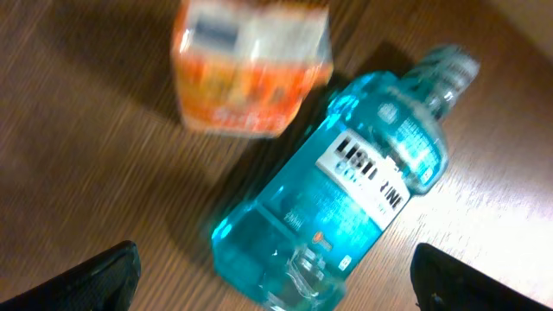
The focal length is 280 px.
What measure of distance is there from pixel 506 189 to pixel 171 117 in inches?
10.05

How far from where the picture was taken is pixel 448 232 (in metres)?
0.208

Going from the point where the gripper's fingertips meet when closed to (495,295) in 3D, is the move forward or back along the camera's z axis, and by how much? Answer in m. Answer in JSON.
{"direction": "back", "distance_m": 0.034}

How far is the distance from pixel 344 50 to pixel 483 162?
14.1cm

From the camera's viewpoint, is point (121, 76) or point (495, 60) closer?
point (121, 76)

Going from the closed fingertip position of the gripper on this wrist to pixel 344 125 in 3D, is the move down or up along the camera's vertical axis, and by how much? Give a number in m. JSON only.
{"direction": "up", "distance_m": 0.049}

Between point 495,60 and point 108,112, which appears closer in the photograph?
point 108,112

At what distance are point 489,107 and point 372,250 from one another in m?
0.141

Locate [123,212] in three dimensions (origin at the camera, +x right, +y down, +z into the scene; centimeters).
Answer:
(-8.1, 3.1, 15.0)

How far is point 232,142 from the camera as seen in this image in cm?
16.2

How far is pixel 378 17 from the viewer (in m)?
0.182

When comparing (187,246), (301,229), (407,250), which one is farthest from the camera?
(407,250)

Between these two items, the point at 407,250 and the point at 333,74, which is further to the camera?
the point at 407,250

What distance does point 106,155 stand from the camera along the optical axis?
146 mm

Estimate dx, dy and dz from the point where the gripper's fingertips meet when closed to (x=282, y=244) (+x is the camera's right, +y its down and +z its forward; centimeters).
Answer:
(0.4, 0.9, 3.9)

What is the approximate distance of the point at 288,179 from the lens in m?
0.139

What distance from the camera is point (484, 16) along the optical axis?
0.204 metres

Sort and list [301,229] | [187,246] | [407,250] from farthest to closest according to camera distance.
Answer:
1. [407,250]
2. [187,246]
3. [301,229]

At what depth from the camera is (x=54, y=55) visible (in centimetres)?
13.8

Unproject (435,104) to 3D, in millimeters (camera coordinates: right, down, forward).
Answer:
(92, -29, 159)

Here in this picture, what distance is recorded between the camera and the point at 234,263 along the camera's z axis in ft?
0.448

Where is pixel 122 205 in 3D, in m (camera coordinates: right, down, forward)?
(-0.081, 0.027, 0.150)

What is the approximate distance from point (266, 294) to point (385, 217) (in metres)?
0.071

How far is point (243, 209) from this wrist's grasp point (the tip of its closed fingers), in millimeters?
52

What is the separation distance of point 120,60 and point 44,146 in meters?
0.057

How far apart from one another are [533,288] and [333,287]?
8.56 inches

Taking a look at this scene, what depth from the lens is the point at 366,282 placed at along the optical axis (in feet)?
0.629
